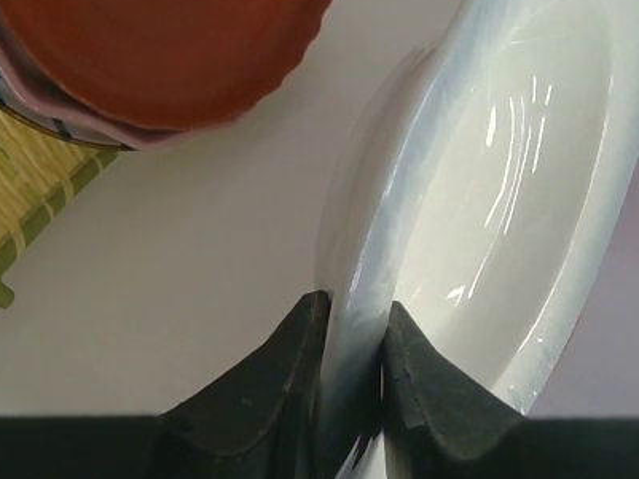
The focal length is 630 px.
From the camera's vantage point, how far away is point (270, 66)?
29.4cm

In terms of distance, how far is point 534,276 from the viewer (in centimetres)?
21.5

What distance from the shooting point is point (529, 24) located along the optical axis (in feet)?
0.493

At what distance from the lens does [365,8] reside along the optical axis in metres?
0.338

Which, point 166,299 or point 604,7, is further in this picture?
point 166,299

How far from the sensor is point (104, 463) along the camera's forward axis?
1.31 inches

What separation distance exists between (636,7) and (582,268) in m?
0.092

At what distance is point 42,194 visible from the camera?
269mm

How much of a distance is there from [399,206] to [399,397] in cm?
3.8

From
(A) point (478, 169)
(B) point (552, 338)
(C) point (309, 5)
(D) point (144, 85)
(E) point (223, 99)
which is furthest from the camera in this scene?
(C) point (309, 5)

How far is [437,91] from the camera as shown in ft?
0.368

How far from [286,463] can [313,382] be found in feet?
0.101

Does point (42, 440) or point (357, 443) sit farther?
point (357, 443)

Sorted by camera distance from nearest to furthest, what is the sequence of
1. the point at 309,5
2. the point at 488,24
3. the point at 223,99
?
the point at 488,24
the point at 223,99
the point at 309,5

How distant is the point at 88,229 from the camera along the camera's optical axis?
0.281 meters

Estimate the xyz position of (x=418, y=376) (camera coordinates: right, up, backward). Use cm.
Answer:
(1.5, -2.1, -9.5)

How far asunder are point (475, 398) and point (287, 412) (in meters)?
0.026

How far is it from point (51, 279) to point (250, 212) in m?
0.089

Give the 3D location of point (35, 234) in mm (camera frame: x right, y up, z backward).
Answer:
(-117, 2, -266)

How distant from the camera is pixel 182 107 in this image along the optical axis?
26.4 centimetres

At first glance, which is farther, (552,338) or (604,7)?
(552,338)

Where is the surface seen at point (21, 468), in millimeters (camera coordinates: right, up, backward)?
(-15, -12, -33)

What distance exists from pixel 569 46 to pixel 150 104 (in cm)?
16.0
